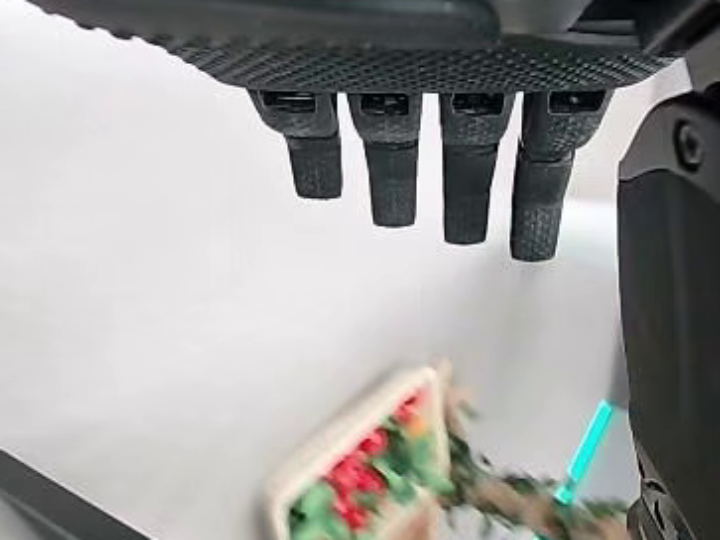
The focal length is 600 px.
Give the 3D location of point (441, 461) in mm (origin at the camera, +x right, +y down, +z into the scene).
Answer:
(178, 406, 1264)

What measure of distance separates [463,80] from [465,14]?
0.027 metres

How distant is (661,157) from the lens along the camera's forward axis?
7.3 centimetres

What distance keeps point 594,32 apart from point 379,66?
0.099 feet

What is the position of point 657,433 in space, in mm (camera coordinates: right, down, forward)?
(46, 25, 89)

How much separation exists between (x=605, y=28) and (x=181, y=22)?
0.154ft

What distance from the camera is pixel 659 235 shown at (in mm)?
77

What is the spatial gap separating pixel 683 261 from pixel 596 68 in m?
0.027

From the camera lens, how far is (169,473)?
2.689ft

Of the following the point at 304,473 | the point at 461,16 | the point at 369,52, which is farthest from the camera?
the point at 304,473

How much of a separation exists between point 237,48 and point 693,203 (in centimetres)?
6.0

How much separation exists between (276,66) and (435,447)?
48.87 inches

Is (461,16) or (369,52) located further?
(369,52)

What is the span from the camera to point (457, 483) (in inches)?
52.90

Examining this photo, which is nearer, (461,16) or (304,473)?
(461,16)

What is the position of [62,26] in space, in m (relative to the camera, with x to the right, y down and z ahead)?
(-0.274, -0.227, 0.598)

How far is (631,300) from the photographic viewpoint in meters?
0.088

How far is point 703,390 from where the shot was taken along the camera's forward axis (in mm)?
74

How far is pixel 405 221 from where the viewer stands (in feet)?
0.559

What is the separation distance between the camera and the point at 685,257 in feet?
0.235

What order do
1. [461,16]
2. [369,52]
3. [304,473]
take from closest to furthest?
[461,16] < [369,52] < [304,473]

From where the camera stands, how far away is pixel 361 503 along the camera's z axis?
110.2 centimetres
